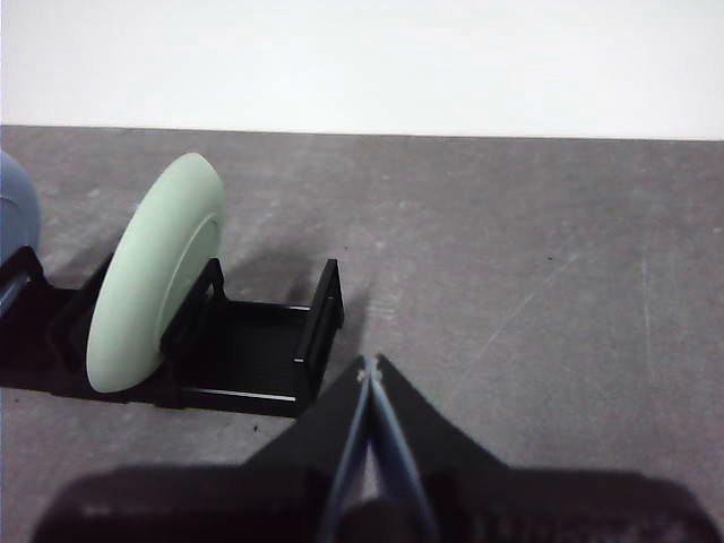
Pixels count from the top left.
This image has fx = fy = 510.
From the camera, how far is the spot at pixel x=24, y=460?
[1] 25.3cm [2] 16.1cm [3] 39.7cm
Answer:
3
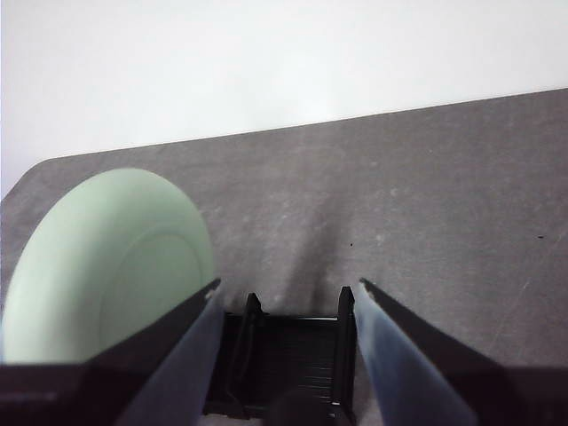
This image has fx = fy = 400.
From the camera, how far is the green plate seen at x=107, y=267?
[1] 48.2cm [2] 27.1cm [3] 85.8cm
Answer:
2
